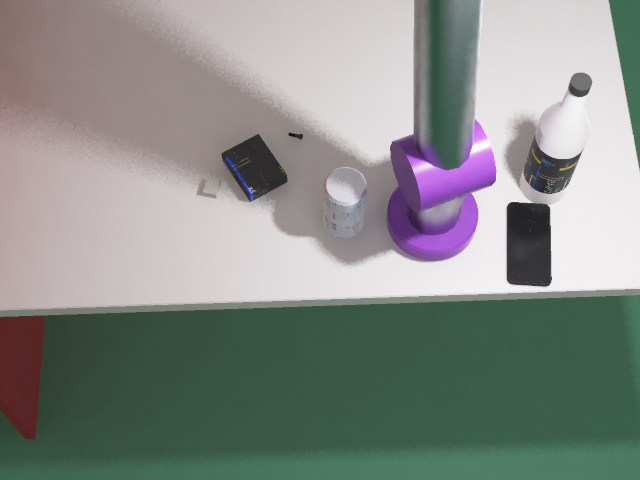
The depth at the can at x=344, y=202 is 1.68 m.
The camera is separated from the box at x=254, y=167 by 1.82 m.
The camera sees the phone at x=529, y=244 at a depth of 1.78 m.
From the lens, the bottle at x=557, y=144 is about 1.65 m away.
The camera sees the surface at x=354, y=445 at a depth of 2.34 m.
The surface at x=593, y=416 sits deeper in the scene than the surface at x=533, y=275, by 0.61 m.
The distance separating the phone at x=529, y=244 and the box at x=254, y=167 is roughly 0.46 m.
In this image, the depth of the surface at x=58, y=82 is roughly 1.92 m.
